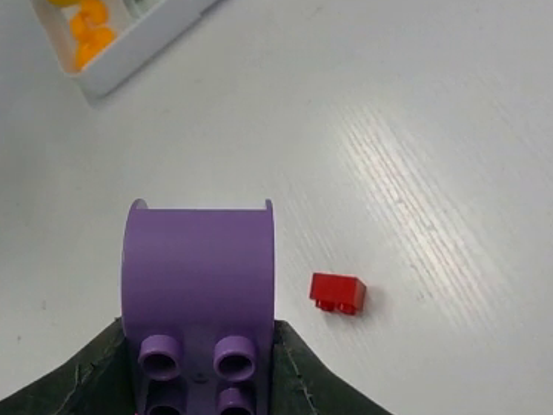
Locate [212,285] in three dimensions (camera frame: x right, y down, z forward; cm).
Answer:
(-1.3, 1.6, 11.9)

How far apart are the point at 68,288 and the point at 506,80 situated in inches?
15.66

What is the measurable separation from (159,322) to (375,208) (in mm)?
339

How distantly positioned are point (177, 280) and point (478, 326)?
0.321 m

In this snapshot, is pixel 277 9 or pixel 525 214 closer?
pixel 525 214

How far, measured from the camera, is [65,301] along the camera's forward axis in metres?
0.514

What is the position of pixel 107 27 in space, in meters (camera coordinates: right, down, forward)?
(-0.171, -0.181, 0.589)

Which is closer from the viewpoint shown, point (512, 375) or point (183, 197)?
point (512, 375)

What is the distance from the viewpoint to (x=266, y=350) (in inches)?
4.85

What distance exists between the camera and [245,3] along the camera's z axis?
0.544 meters

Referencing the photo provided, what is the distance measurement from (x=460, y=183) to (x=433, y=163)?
24 mm

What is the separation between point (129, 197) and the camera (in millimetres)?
524

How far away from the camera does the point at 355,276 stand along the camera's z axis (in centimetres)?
43.2

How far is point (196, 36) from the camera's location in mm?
553

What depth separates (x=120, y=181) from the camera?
533 mm

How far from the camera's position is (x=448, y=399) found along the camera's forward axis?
38.5cm

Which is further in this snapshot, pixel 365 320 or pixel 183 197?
pixel 183 197

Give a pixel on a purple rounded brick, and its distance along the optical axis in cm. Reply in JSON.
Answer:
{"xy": [199, 277], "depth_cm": 11.9}
